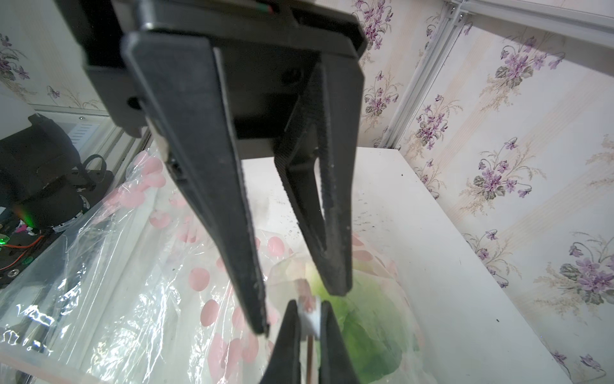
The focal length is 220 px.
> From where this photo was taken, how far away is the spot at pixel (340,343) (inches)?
roughly 2.8 inches
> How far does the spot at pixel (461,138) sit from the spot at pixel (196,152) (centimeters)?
roughly 65.6 centimeters
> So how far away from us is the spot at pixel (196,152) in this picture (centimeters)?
roughly 6.7 centimeters
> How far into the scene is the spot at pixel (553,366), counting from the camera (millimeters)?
roughly 351 millimeters
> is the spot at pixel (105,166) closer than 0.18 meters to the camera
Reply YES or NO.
NO
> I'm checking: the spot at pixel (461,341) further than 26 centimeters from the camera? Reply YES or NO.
YES
